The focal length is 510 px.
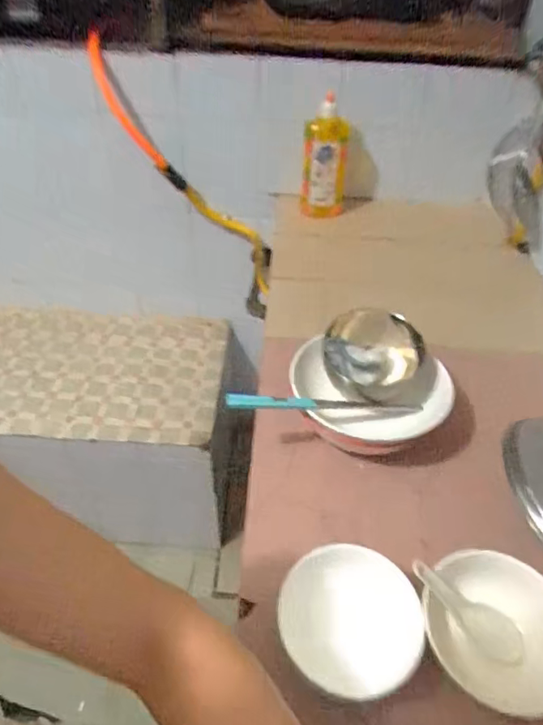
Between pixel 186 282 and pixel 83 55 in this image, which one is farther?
pixel 186 282

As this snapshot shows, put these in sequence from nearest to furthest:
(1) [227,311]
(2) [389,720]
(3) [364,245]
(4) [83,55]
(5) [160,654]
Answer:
(5) [160,654] < (2) [389,720] < (4) [83,55] < (3) [364,245] < (1) [227,311]

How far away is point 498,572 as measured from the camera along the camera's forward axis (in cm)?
43.5

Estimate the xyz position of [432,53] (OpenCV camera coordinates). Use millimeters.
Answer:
(271, -519, 862)

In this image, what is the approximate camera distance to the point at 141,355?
123.0 cm

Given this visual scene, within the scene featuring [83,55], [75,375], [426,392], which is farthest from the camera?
[75,375]

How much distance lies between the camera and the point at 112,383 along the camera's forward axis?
1.127 m

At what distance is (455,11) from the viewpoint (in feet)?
2.766

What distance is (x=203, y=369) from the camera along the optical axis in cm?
124.1

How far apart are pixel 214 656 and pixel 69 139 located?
1018 mm

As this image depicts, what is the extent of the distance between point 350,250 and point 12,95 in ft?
2.422

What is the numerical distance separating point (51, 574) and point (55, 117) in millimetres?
959

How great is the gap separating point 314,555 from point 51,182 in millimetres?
1009

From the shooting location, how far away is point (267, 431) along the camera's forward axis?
1.994ft

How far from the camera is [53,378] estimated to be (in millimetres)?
1152

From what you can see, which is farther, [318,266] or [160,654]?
[318,266]

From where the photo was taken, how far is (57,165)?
1.061 metres

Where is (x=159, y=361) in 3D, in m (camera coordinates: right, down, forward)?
(-0.271, -0.003, 1.235)

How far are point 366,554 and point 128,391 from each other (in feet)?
2.558

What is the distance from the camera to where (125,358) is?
1188mm

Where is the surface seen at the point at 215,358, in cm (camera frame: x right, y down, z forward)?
(-13.9, -0.9, 126.6)

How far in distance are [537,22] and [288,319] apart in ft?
2.634

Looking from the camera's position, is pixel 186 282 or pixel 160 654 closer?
pixel 160 654
